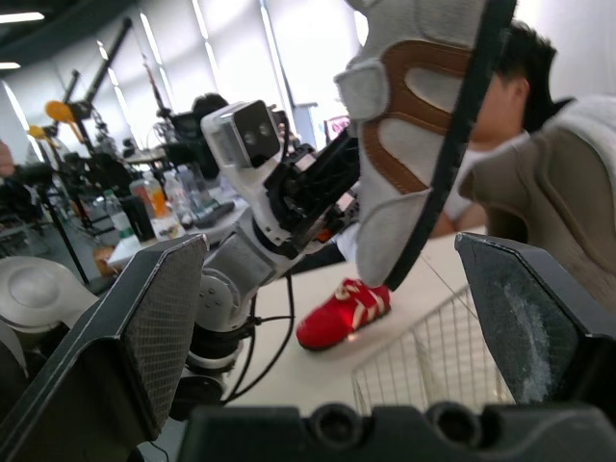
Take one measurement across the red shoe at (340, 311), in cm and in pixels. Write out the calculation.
Physical span ≈ 6.1 cm
Opposite edges: (332, 298), (353, 332)
Apparent span = √((353 - 332)² + (332 - 298)²) = 40 px
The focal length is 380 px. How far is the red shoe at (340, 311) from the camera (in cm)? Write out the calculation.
Depth = focal length × physical span / apparent span = 380 × 6.1 / 40 = 58.0 cm
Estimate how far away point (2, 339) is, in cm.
27.4
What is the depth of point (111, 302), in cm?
6.6
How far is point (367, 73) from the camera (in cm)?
17.5
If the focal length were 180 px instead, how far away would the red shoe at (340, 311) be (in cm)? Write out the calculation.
Depth = focal length × physical span / apparent span = 180 × 6.1 / 40 = 27.4 cm
